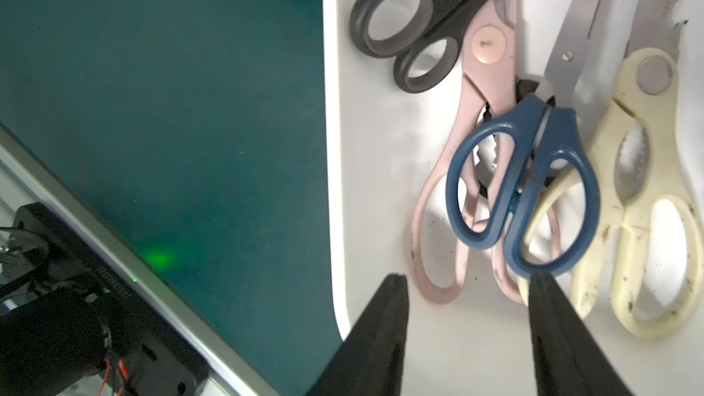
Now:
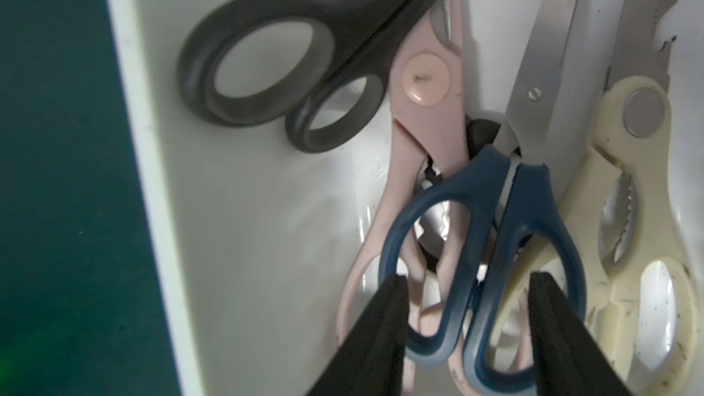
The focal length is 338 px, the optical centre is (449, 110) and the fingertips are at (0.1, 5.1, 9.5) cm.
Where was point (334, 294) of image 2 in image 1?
[411, 204]
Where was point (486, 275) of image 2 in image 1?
[523, 190]
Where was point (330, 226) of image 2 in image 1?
[411, 155]
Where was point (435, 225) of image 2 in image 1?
[488, 158]
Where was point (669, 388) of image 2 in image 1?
[677, 316]
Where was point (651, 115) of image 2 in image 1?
[660, 77]
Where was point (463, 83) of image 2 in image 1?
[515, 50]
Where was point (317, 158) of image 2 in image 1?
[408, 99]
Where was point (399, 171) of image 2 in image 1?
[464, 113]
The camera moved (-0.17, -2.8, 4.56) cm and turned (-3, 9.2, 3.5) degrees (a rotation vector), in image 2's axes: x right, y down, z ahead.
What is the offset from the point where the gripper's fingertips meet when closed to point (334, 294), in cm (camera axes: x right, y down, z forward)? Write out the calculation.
Match in image 1: (411, 204)
Lens distortion: small
With the camera's turn undone = (411, 204) rotated by (3, -9.2, -3.5) degrees = (361, 192)
Parallax in y = 192 − 294 = -102 px
Pixels from centre = 192 − 110 = 82 px
Depth = (focal length × move down − pixels from centre × move ahead) ÷ parallax = (338 × (-2.8) − 82 × 4.56) ÷ (-102) = (-946.4 − 373.92) ÷ (-102) = -1320.32 ÷ (-102) = 12.9 cm
Right of the camera ≈ -4.4 cm
Down from the camera ≈ 6.6 cm
Offset = (right, down, depth) − fingertips = (-4.4, 6.6, 12.9) − (0.1, 5.1, 9.5) = (-4.5, 1.5, 3.4) cm
Between the fingers? no
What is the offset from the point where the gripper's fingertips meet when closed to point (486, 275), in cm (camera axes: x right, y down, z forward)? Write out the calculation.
Match in image 1: (523, 190)
Lens distortion: small
With the camera's turn undone = (523, 190) rotated by (3, -9.2, -3.5) degrees = (471, 167)
Parallax in y = 167 − 275 = -108 px
Pixels from centre = 167 − 110 = 57 px
Depth = (focal length × move down − pixels from centre × move ahead) ÷ parallax = (338 × (-2.8) − 57 × 4.56) ÷ (-108) = (-946.4 − 259.92) ÷ (-108) = -1206.32 ÷ (-108) = 11.2 cm
Right of the camera ≈ 1.2 cm
Down from the camera ≈ 5.1 cm
Offset = (right, down, depth) − fingertips = (1.2, 5.1, 11.2) − (0.1, 5.1, 9.5) = (1.1, 0.0, 1.7) cm
Between the fingers? maybe
